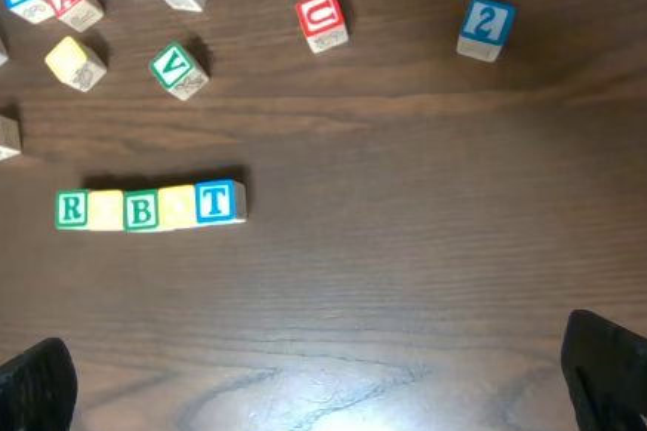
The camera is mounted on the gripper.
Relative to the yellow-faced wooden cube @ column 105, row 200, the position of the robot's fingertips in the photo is lower.
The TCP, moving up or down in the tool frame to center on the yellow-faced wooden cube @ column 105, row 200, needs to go 0.091 m down.
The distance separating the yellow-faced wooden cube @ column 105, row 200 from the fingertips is 0.322 m.
